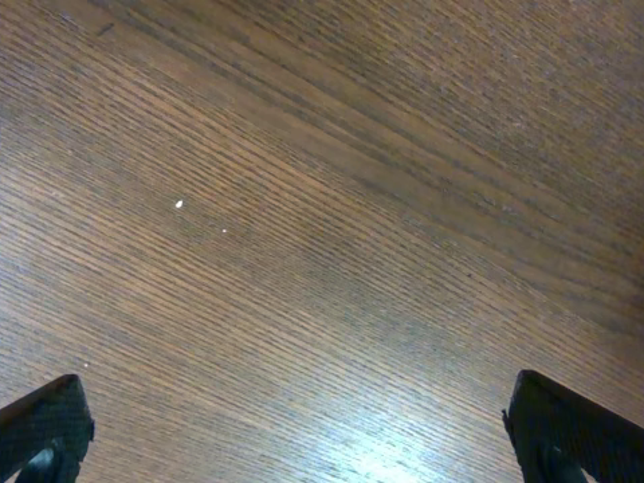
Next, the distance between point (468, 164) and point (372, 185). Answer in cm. 3.7 centimeters
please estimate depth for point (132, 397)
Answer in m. 0.162 meters
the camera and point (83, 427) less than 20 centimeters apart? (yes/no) yes
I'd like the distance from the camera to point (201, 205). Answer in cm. 15.2 centimeters
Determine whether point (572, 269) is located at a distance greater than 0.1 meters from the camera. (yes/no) yes
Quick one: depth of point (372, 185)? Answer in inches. 6.3 inches
